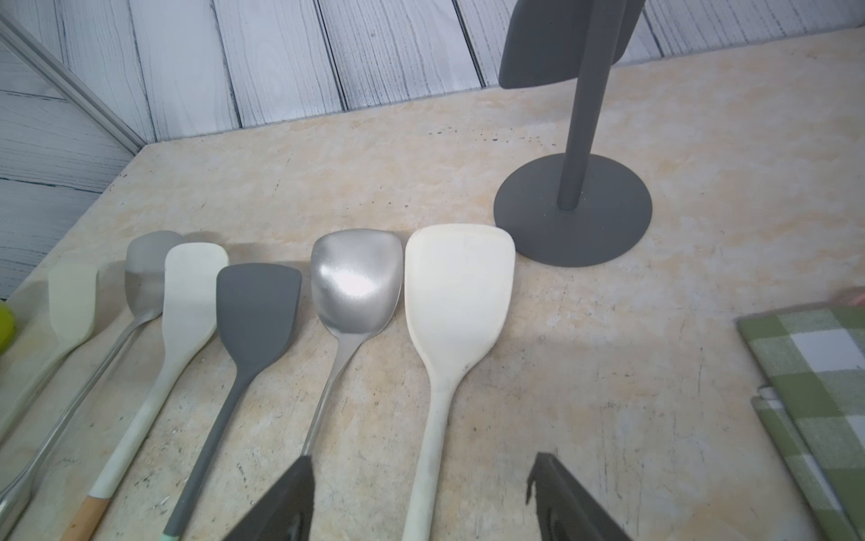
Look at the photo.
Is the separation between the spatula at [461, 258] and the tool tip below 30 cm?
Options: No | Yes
Yes

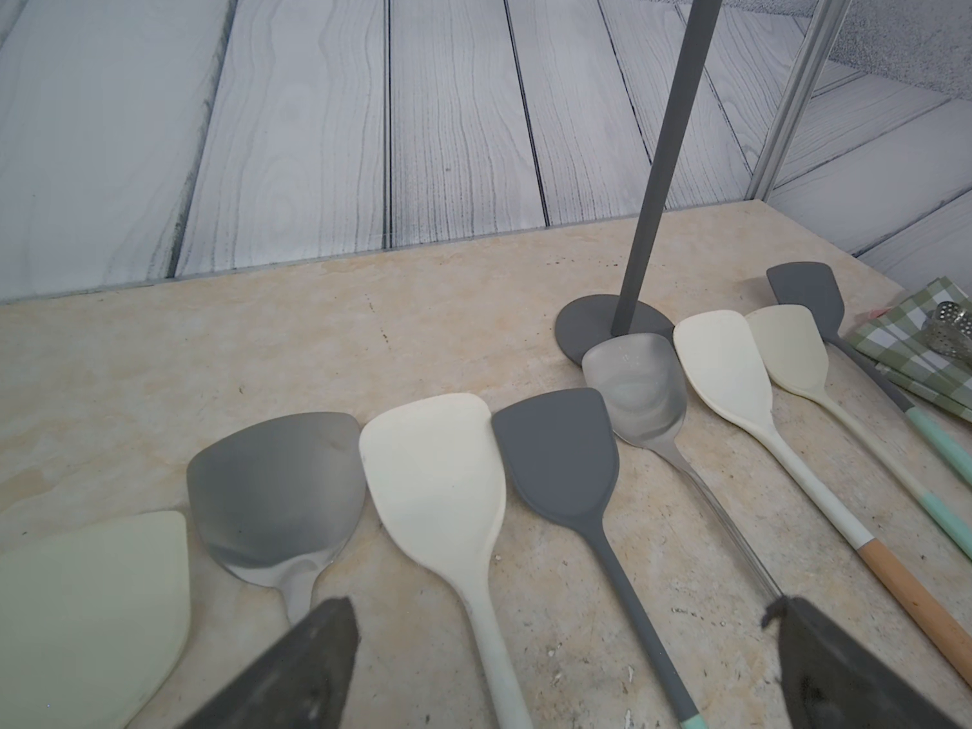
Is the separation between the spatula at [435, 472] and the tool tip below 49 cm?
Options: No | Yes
Yes

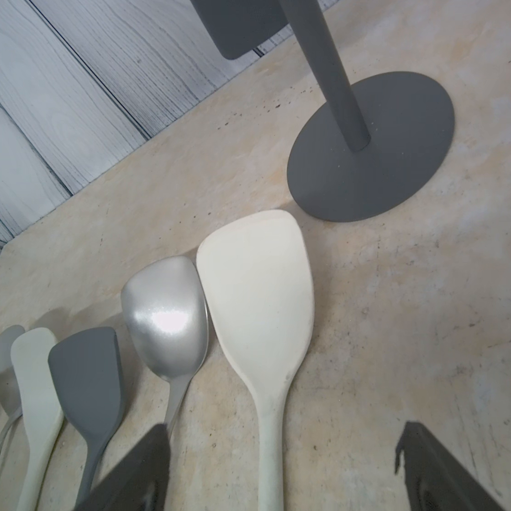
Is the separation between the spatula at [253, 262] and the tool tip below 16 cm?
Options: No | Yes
Yes

